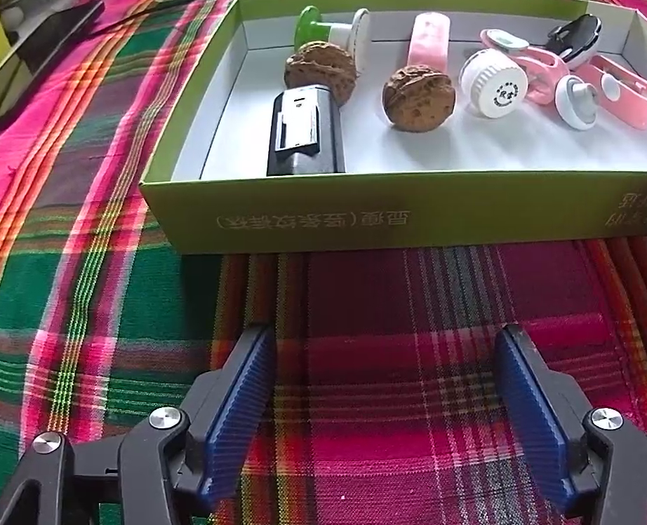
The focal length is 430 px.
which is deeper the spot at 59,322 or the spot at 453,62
spot at 453,62

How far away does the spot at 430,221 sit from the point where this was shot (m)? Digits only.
0.129

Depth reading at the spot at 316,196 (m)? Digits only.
0.122

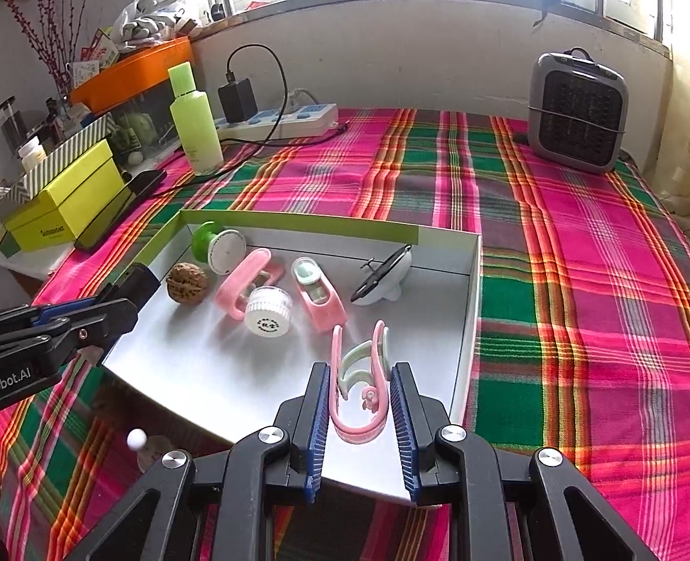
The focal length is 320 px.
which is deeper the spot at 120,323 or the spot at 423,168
spot at 423,168

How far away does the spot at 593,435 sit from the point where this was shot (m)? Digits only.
0.116

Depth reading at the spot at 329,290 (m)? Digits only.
0.181

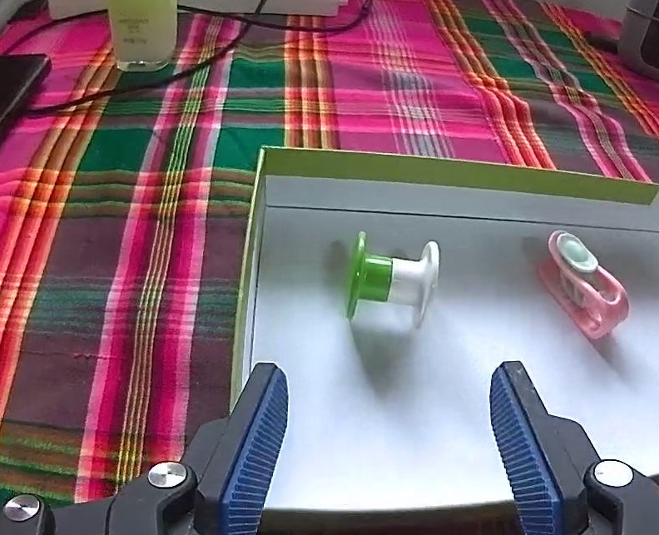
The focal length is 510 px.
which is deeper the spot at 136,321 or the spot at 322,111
spot at 322,111

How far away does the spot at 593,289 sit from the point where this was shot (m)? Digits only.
0.201

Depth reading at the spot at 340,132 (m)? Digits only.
0.281

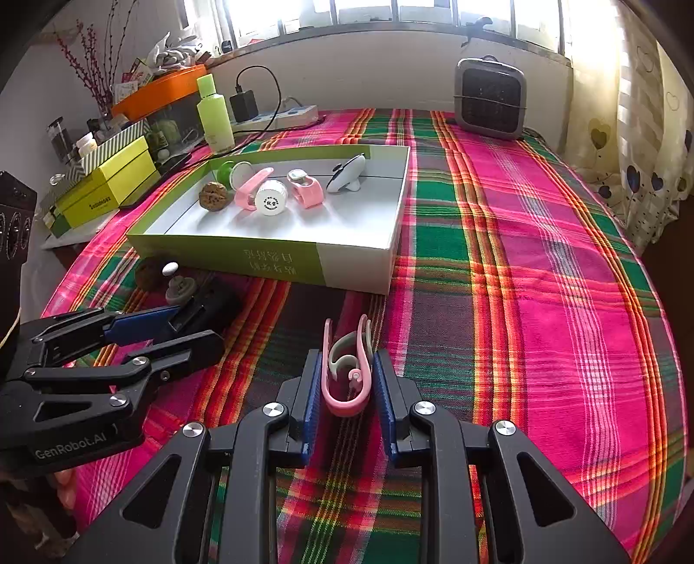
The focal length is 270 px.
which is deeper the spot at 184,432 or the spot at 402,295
spot at 402,295

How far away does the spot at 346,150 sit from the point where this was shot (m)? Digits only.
0.231

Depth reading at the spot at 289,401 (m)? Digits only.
0.084

